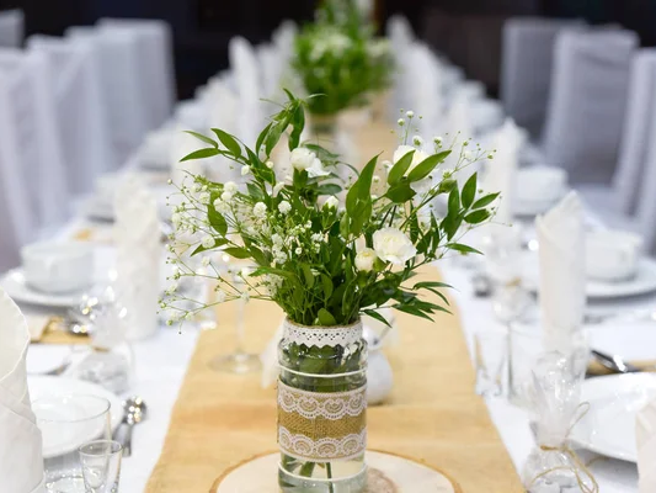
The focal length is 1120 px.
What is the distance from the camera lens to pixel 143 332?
2.01 m

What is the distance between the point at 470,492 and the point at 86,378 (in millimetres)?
678

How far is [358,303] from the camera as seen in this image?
1262mm

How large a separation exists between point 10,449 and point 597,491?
2.24ft

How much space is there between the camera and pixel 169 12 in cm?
1017

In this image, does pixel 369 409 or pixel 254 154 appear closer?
pixel 254 154

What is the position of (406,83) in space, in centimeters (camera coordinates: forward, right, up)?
(585, 41, 85)

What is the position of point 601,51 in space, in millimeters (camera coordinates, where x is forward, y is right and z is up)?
(5216, 1268, 906)

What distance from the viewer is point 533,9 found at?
9147mm

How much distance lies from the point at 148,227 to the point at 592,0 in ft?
21.3

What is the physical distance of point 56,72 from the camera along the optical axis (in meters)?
4.74

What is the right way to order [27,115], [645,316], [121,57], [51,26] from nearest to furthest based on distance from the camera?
[645,316]
[27,115]
[121,57]
[51,26]

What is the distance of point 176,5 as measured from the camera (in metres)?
10.2

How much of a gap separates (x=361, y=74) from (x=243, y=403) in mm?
2649

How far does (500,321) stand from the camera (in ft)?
7.01

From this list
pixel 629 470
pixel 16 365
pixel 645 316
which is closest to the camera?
pixel 16 365

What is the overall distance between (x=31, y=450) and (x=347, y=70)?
3.12 metres

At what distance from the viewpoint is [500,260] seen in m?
2.23

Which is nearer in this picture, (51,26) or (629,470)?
(629,470)

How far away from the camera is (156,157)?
148 inches

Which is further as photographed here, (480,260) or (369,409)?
(480,260)

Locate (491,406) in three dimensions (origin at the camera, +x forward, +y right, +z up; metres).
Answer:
(1.70, 0.25, -0.24)

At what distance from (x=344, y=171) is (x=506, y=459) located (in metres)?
1.94
